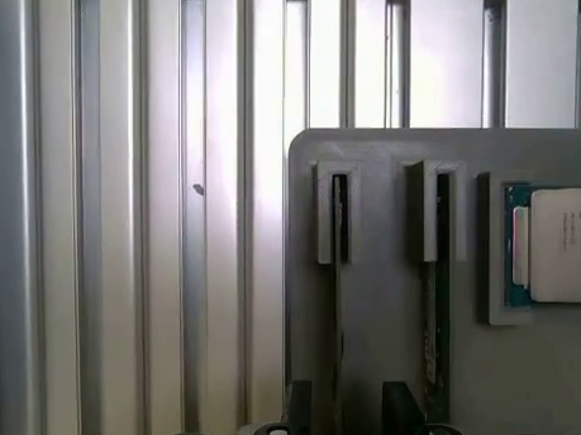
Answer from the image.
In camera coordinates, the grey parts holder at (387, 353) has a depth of 190 millimetres.
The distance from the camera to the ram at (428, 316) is 184 millimetres.
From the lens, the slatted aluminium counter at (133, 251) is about 198 millimetres away.
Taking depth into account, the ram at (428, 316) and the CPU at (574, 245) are 60 millimetres apart.
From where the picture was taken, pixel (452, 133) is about 194 millimetres away.
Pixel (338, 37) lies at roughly 201 millimetres from the camera.
